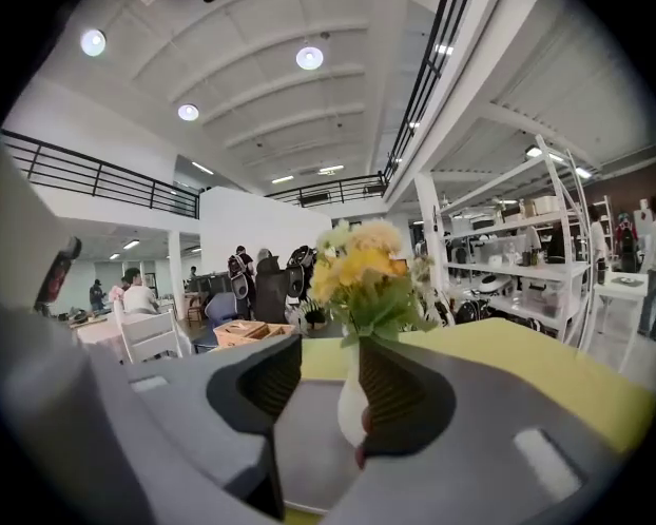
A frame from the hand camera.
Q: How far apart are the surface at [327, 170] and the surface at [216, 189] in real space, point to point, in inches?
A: 154.8 inches
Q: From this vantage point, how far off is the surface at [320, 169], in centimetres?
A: 560.0 centimetres
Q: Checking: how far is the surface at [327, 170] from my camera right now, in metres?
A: 5.555 metres
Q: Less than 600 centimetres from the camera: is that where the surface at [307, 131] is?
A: yes
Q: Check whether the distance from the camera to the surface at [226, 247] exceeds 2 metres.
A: yes
